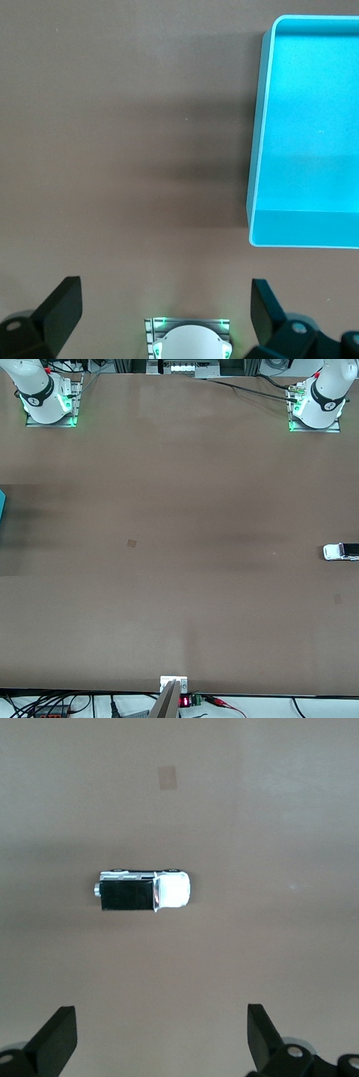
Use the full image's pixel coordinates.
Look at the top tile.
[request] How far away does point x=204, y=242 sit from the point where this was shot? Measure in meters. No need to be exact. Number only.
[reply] 0.57
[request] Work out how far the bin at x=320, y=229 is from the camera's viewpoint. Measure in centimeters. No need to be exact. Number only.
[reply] 48
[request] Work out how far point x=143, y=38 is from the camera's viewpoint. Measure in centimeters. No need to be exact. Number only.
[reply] 43
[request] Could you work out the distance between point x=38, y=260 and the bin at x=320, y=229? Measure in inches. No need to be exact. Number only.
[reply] 22
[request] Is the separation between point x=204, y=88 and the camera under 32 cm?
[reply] No
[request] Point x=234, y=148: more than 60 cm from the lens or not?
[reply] No
